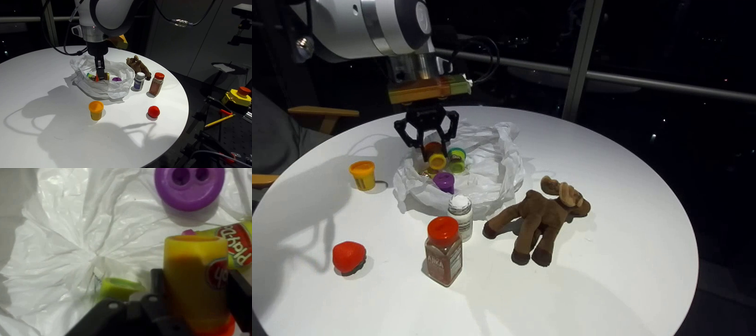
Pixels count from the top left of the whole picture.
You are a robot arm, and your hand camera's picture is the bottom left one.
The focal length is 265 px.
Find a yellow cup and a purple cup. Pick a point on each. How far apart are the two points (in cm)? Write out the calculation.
Yellow cup: pixel (191, 273), depth ~ 14.6 cm
Purple cup: pixel (189, 192), depth ~ 16.8 cm
Gap across the image ~ 4.9 cm
Depth gap = 16.8 - 14.6 = 2.2 cm
Total distance = sqrt(gap across the image**2 + depth gap**2) = sqrt(4.9**2 + 2.2**2) = 5.4 cm
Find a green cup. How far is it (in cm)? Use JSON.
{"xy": [118, 289], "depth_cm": 20.9}
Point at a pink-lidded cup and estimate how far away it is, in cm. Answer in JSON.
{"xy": [241, 244], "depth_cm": 18.9}
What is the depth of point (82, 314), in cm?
25.2
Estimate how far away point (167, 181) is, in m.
0.168
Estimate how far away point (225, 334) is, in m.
0.150
